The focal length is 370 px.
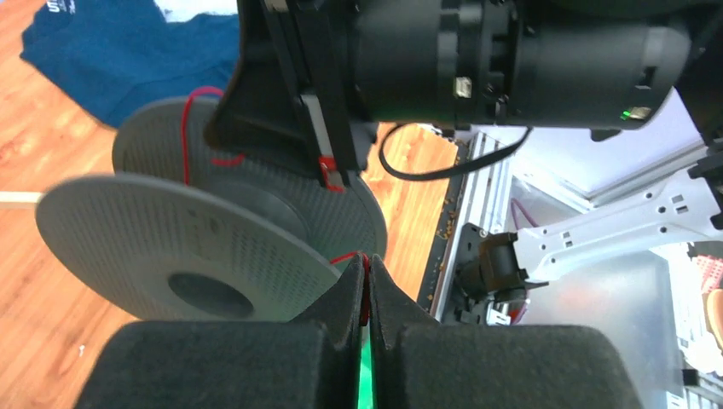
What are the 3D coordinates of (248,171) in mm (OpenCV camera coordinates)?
(-71, -22, 218)

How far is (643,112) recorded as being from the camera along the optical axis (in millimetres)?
117

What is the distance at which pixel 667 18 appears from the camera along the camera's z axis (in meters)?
0.101

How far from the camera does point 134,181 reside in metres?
0.151

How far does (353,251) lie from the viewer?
245 mm

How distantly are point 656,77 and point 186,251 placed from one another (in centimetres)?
20.0

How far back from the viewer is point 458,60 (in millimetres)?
121

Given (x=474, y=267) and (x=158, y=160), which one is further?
(x=474, y=267)

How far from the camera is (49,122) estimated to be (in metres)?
0.464

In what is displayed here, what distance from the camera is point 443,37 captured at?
0.392 feet

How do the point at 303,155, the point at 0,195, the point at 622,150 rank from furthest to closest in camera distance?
the point at 622,150 > the point at 0,195 > the point at 303,155

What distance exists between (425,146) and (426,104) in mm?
551

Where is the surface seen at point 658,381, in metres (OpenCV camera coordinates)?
(0.520, 0.310, 0.650)

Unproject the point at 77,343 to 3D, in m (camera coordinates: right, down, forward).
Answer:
(-0.312, 0.146, 0.390)

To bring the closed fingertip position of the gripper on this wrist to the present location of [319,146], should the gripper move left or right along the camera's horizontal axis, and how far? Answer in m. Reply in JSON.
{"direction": "left", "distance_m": 0.020}

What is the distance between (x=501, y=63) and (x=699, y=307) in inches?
37.40

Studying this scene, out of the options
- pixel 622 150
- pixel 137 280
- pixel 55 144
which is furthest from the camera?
pixel 622 150

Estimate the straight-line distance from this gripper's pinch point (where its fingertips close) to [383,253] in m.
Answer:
0.090

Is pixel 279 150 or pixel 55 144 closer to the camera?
pixel 279 150

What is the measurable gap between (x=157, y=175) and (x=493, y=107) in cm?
21.2

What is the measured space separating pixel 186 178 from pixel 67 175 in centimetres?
33.5

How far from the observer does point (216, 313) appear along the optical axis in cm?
23.8

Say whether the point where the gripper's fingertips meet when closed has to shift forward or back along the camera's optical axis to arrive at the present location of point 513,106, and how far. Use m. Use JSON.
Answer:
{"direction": "back", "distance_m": 0.023}

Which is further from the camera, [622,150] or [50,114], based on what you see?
[622,150]

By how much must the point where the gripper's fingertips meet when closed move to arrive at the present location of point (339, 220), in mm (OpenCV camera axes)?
(-17, -11, 78)

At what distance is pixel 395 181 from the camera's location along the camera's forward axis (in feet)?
2.030

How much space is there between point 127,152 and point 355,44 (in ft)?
0.591
